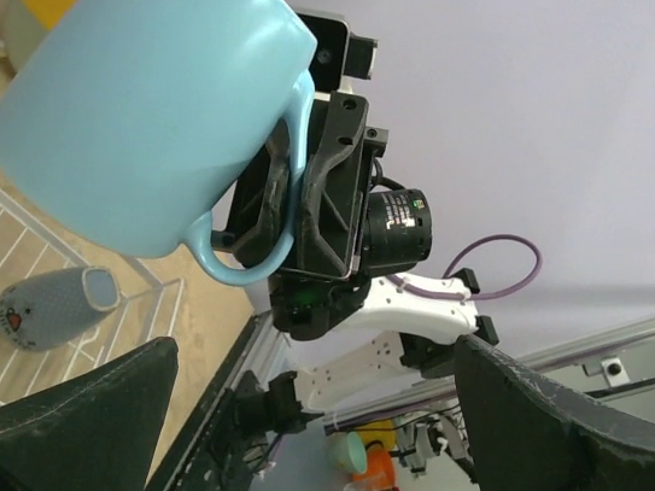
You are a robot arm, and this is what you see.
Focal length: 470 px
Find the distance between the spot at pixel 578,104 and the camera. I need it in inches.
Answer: Approx. 31.2 in.
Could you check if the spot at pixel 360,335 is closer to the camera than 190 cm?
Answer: Yes.
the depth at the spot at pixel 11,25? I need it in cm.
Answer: Approx. 53.8 cm.
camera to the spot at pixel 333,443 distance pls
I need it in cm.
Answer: Approx. 104.1 cm.
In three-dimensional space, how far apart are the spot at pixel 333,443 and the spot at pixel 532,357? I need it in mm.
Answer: Approx. 474 mm.
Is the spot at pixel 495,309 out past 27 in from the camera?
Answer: Yes.
